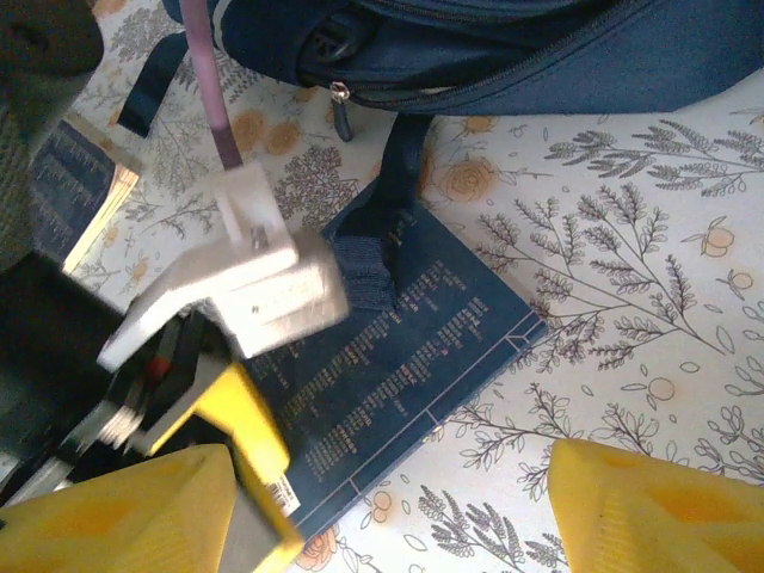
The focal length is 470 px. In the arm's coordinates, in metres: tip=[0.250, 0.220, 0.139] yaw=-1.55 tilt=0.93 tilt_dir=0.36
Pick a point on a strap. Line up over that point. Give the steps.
Strap: pixel (147, 94)
Spot straight below the gripper: (510, 476)
Error right in the image ≈ -0.270 m
Error up in the image ≈ 0.313 m
Image right, in the arm's axes = (cos(yaw), sin(yaw)) = (cos(-1.55), sin(-1.55)) = (0.021, -1.000)
Image up, in the arm's axes = (-sin(yaw), cos(yaw)) = (1.000, 0.021)
Move = error right * image right + error up * image up = -0.270 * (0.021, -1.000) + 0.313 * (1.000, 0.021) = (0.307, 0.277) m
Target = tip + move = (0.250, 0.220) + (0.307, 0.277) = (0.557, 0.497) m
Length of the move = sqrt(0.307^2 + 0.277^2) = 0.413 m
Lined up to begin with (within 0.02 m)? 0.413 >= 0.02, so no
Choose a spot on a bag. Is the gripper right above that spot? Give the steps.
Bag: pixel (418, 59)
Spot straight below the gripper: (510, 476)
Error right in the image ≈ -0.014 m
Error up in the image ≈ 0.200 m
Image right, in the arm's axes = (cos(yaw), sin(yaw)) = (cos(-1.55), sin(-1.55)) = (0.021, -1.000)
Image up, in the arm's axes = (-sin(yaw), cos(yaw)) = (1.000, 0.021)
Move = error right * image right + error up * image up = -0.014 * (0.021, -1.000) + 0.200 * (1.000, 0.021) = (0.200, 0.018) m
Target = tip + move = (0.250, 0.220) + (0.200, 0.018) = (0.450, 0.238) m
Length of the move = sqrt(0.200^2 + 0.018^2) = 0.201 m
Lined up (within 0.02 m)? 0.201 >= 0.02, so no
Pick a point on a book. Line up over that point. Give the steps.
Book: pixel (356, 393)
Spot straight below the gripper: (510, 476)
Error right in the image ≈ -0.070 m
Error up in the image ≈ 0.040 m
Image right, in the arm's axes = (cos(yaw), sin(yaw)) = (cos(-1.55), sin(-1.55)) = (0.021, -1.000)
Image up, in the arm's axes = (-sin(yaw), cos(yaw)) = (1.000, 0.021)
Move = error right * image right + error up * image up = -0.070 * (0.021, -1.000) + 0.040 * (1.000, 0.021) = (0.039, 0.071) m
Target = tip + move = (0.250, 0.220) + (0.039, 0.071) = (0.289, 0.291) m
Length of the move = sqrt(0.039^2 + 0.071^2) = 0.081 m
Lined up to begin with (within 0.02 m)? 0.081 >= 0.02, so no
